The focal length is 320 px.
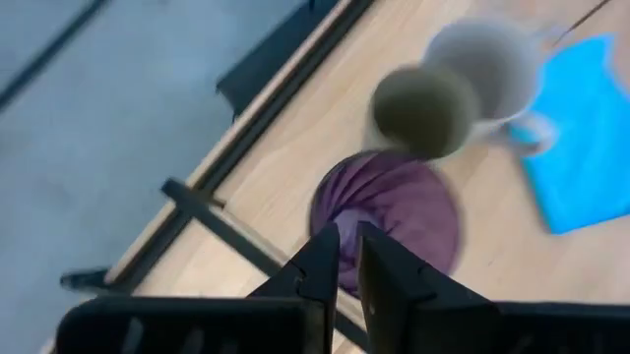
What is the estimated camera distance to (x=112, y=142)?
1297 mm

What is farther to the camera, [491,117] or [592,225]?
[592,225]

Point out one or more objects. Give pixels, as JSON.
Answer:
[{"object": "tumbler", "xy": [394, 210]}]

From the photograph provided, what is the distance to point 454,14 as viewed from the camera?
395 millimetres

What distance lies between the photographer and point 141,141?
129.6 cm

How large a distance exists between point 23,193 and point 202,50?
0.922 m

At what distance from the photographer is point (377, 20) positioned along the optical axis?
0.391 meters

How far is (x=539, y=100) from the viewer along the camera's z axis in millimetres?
399

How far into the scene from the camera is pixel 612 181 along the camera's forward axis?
1.236 ft

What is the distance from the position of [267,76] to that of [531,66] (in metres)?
0.653

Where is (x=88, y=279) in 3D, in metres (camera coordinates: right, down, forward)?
(-0.252, 0.109, 0.345)

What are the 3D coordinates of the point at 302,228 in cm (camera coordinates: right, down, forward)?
(-1.7, 5.1, 34.1)

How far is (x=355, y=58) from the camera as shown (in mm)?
381

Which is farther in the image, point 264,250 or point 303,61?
point 303,61

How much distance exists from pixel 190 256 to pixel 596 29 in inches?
24.26

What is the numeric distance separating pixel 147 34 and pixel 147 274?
1397mm

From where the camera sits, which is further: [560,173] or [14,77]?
[14,77]

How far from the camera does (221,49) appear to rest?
137.9 centimetres
